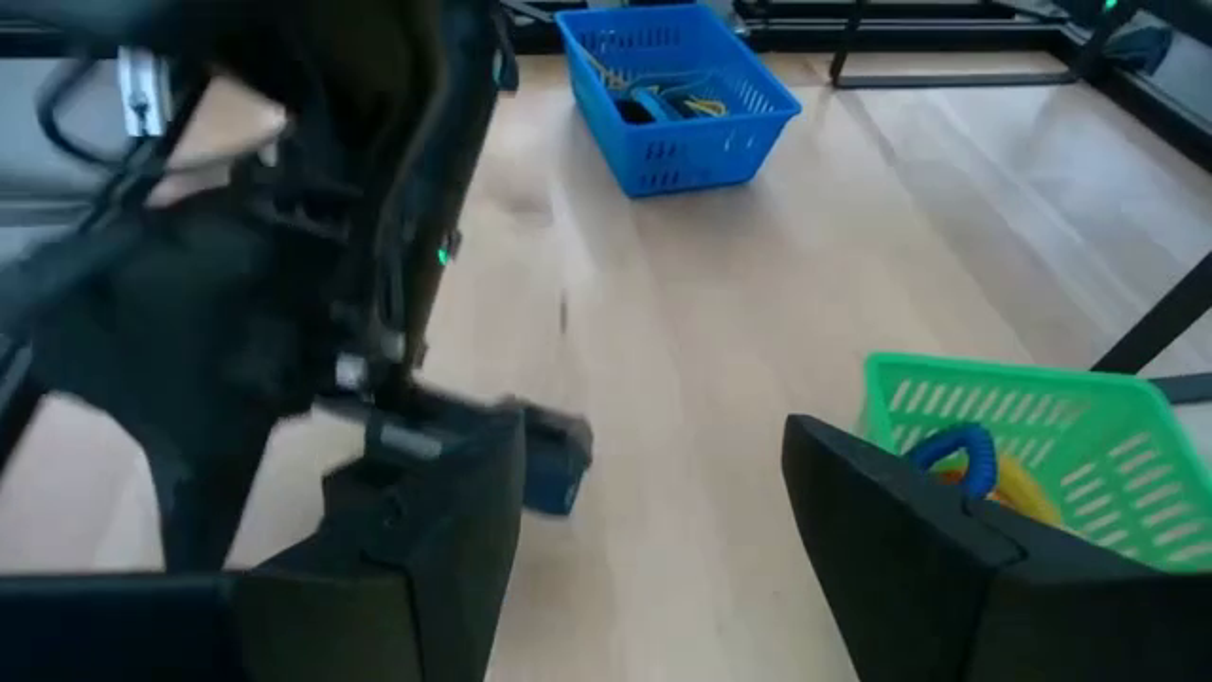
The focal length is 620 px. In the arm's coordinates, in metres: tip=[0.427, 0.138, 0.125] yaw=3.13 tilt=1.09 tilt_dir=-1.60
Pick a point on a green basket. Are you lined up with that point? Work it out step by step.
Green basket: pixel (1084, 425)
Going straight down, the gripper lands at: (620, 658)
Error right in the picture ≈ 0.186 m
Error up in the picture ≈ 0.078 m
Picture right, in the arm's axes = (cos(yaw), sin(yaw)) = (cos(3.13), sin(3.13)) = (-1.000, 0.012)
Picture up, in the arm's axes = (-sin(yaw), cos(yaw)) = (-0.012, -1.000)
Move = error right × picture right + error up × picture up = 0.186 × (-1.000, 0.012) + 0.078 × (-0.012, -1.000) = (-0.187, -0.076) m
New position = tip + move = (0.427, 0.138) + (-0.187, -0.076) = (0.240, 0.062) m
Length of the move = √((-0.187)² + (-0.076)²) = 0.202 m
Lined up (within 0.02 m)? 0.202 ≥ 0.02, so no
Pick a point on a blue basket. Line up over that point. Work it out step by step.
Blue basket: pixel (701, 152)
Going straight down, the gripper lands at: (620, 658)
Error right in the picture ≈ 0.050 m
Error up in the picture ≈ 0.262 m
Picture right, in the arm's axes = (cos(yaw), sin(yaw)) = (cos(3.13), sin(3.13)) = (-1.000, 0.012)
Picture up, in the arm's axes = (-sin(yaw), cos(yaw)) = (-0.012, -1.000)
Move = error right × picture right + error up × picture up = 0.050 × (-1.000, 0.012) + 0.262 × (-0.012, -1.000) = (-0.053, -0.261) m
New position = tip + move = (0.427, 0.138) + (-0.053, -0.261) = (0.374, -0.123) m
Length of the move = √((-0.053)² + (-0.261)²) = 0.266 m
Lined up before moving (within 0.02 m)? 0.266 ≥ 0.02, so no
